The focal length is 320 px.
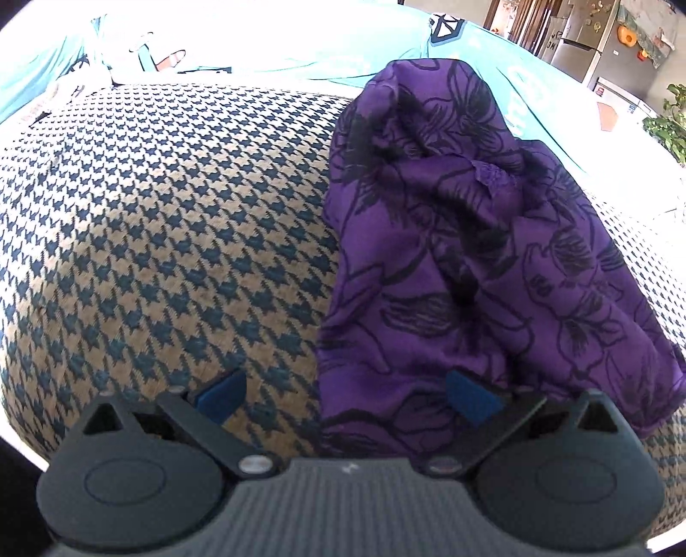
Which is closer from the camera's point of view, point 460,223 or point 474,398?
point 474,398

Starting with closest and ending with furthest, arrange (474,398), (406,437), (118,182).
1. (474,398)
2. (406,437)
3. (118,182)

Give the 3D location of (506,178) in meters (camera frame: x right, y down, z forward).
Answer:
(0.112, -0.083, 0.197)

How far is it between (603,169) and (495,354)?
1.722ft

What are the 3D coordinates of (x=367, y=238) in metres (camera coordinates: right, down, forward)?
(0.009, -0.029, 0.163)

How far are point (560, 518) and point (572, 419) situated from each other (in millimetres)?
35

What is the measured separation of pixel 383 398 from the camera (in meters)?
0.156

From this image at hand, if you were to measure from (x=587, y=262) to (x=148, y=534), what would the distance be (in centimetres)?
22.1

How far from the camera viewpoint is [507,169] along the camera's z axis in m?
0.221

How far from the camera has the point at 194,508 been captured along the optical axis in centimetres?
4.3

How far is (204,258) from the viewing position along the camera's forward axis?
0.200 m

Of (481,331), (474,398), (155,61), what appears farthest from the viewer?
(155,61)

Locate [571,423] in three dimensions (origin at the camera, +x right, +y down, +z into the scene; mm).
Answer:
(57, 33, 63)

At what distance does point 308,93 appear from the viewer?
40.6 cm

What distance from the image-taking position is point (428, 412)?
15.6cm

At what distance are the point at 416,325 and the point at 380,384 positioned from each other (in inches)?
1.46

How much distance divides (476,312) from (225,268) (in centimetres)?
15.9

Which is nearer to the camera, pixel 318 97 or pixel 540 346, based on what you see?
pixel 540 346

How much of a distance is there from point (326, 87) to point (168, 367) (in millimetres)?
446

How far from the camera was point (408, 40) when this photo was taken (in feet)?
1.187

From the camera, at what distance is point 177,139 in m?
0.286

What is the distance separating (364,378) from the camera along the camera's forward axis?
16.0cm

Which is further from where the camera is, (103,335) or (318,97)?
(318,97)
